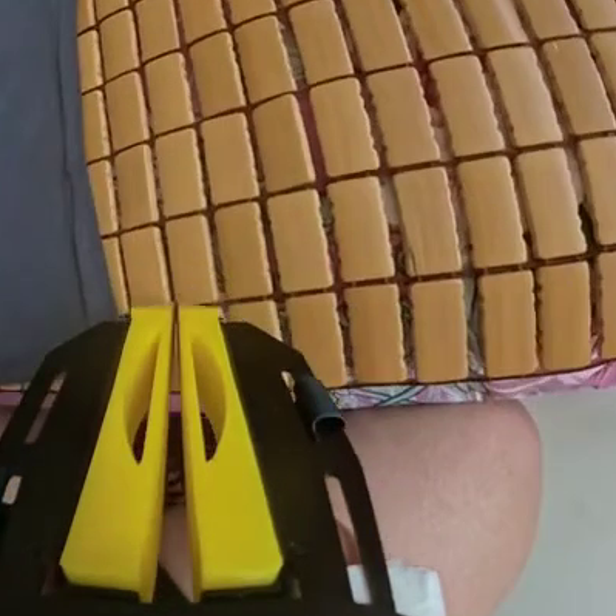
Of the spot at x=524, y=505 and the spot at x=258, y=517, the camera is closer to the spot at x=258, y=517.
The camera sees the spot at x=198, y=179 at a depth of 17.9 cm.
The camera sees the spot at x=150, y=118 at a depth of 18.3 cm.
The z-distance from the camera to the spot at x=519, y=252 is 15.6 cm.
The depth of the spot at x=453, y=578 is 16.5 cm.
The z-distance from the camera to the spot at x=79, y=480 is 6.2 cm.
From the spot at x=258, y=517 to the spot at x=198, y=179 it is 15.0 cm.
